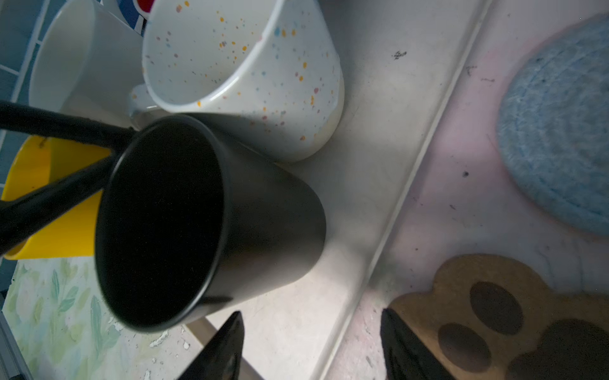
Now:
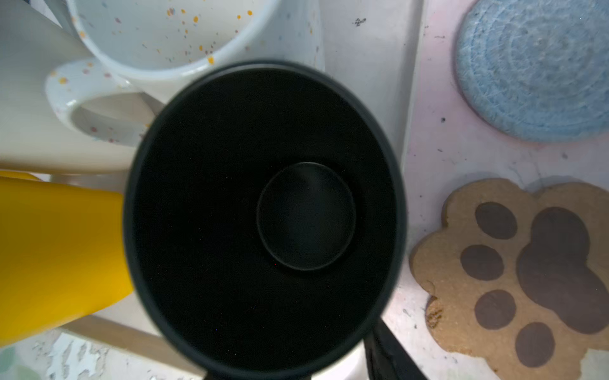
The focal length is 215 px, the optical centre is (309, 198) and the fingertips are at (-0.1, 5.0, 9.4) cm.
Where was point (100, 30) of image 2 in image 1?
[158, 66]
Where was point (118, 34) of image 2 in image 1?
[173, 66]
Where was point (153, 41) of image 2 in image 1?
[202, 68]
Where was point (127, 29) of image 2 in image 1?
[182, 62]
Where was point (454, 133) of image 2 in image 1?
[476, 192]
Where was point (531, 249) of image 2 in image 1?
[534, 359]
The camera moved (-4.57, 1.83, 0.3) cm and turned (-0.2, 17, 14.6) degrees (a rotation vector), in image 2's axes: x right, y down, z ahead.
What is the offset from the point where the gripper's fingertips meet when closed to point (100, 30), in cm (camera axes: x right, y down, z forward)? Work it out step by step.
Same point in image 1: (158, 66)
Lens distortion: small
With the camera's turn undone = (158, 66) rotated by (0.2, -17, -14.6) degrees = (-13, 84)
Disparity in x = -13 - 100 = -113 px
Pixels from centre = -13 - 309 = -322 px
Depth = (focal length * move right - pixels from centre * move ahead) / disparity = (215 * (-4.57) - (-322) * 0.3) / (-113) = (-982.55 - (-96.6)) / (-113) = -885.95 / (-113) = 7.8 cm
Right of the camera ≈ -7.7 cm
Down from the camera ≈ -5.8 cm
Offset = (right, down, depth) - fingertips = (-7.7, -5.8, 7.8) - (-0.1, 5.0, 9.4) = (-7.6, -10.8, -1.6) cm
Between the fingers? no
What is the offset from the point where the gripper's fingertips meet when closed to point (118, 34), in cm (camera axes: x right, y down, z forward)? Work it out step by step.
Same point in image 1: (173, 66)
Lens distortion: small
With the camera's turn undone = (173, 66) rotated by (0.2, -17, -14.6) degrees = (14, 82)
Disparity in x = 14 - 118 = -104 px
Pixels from centre = 14 - 309 = -295 px
Depth = (focal length * move right - pixels from centre * move ahead) / disparity = (215 * (-4.57) - (-295) * 0.3) / (-104) = (-982.55 - (-88.5)) / (-104) = -894.05 / (-104) = 8.6 cm
Right of the camera ≈ -7.7 cm
Down from the camera ≈ -6.2 cm
Offset = (right, down, depth) - fingertips = (-7.7, -6.2, 8.6) - (-0.1, 5.0, 9.4) = (-7.6, -11.2, -0.8) cm
Between the fingers? no
